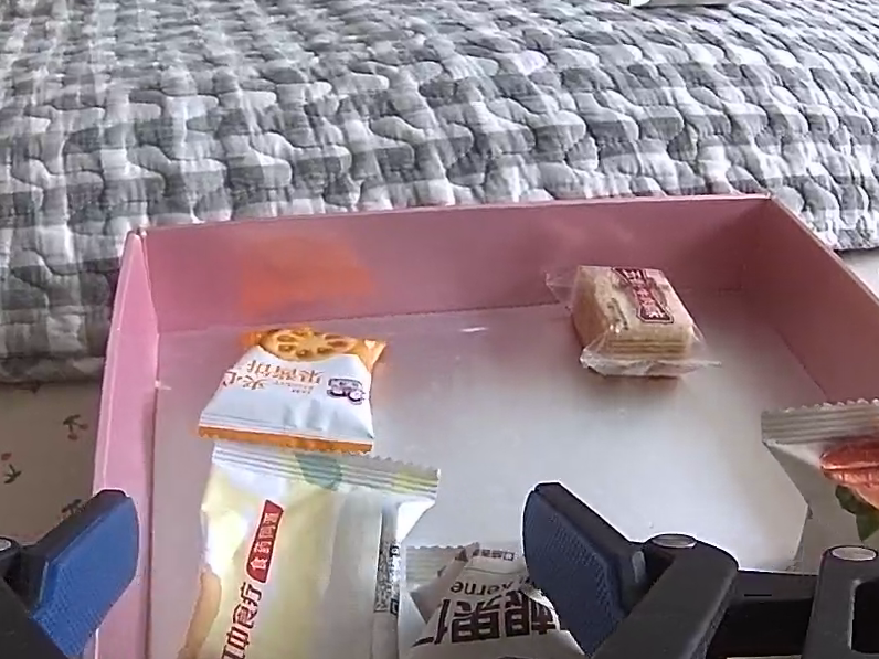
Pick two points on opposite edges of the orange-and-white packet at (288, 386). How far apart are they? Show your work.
Real size ≈ 4.5 cm
Edge pixels: (223, 378), (370, 396)
Size in the image = √((370 - 223)² + (396 - 378)²) = 148 px
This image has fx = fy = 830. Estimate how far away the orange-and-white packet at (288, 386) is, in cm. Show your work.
Distance from the camera = focal length × real size / size in the image = 830 × 4.5 / 148 = 25.2 cm
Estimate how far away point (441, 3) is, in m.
0.438
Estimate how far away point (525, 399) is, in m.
0.271
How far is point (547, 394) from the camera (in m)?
0.274
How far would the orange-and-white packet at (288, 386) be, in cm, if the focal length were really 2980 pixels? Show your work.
Distance from the camera = focal length × real size / size in the image = 2980 × 4.5 / 148 = 90.6 cm
